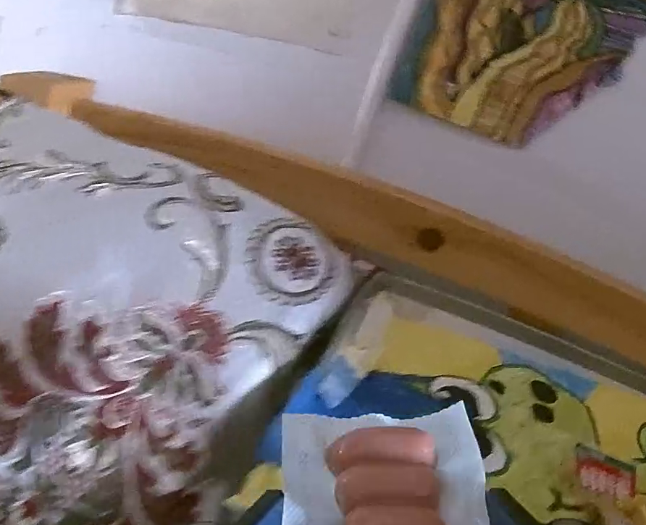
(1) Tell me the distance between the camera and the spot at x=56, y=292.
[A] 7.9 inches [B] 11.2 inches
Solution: B
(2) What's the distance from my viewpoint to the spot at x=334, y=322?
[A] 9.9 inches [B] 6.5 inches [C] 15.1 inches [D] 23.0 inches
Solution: C
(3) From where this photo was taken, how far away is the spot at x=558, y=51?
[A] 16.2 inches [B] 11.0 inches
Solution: A
